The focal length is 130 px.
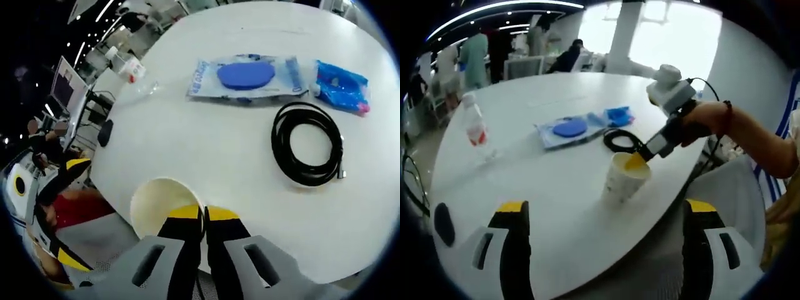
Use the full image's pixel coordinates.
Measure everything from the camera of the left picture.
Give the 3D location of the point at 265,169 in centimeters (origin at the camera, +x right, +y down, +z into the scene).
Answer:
(7.9, 2.7, 15.3)

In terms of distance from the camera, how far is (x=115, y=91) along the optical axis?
4.811ft

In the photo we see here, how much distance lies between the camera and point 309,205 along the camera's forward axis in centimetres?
11.1

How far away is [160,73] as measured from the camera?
0.350 metres

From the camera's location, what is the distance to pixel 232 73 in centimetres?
21.0

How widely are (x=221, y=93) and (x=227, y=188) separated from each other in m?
0.148

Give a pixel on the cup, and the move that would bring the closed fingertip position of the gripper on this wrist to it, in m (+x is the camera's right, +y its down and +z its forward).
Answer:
[162,203], offset (-0.050, -0.002, -0.012)

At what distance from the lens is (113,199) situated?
266mm

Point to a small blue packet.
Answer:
(341, 85)

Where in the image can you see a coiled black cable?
(308,144)

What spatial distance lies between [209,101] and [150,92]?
197mm

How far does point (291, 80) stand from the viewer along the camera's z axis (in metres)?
0.152

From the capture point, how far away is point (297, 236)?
0.104 metres

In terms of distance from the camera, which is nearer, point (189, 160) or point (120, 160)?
point (189, 160)

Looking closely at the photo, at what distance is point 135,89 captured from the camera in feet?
1.289

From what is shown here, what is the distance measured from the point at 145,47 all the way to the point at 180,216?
4.212m

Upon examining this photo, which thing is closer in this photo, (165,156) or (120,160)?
(165,156)

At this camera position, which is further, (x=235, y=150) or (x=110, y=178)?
(x=110, y=178)

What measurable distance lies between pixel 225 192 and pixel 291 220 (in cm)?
9.7

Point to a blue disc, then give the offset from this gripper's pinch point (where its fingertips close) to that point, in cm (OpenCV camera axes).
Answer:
[246,76], offset (6.3, -17.6, 6.6)

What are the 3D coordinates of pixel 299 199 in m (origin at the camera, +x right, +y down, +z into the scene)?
(0.117, 0.062, 0.121)
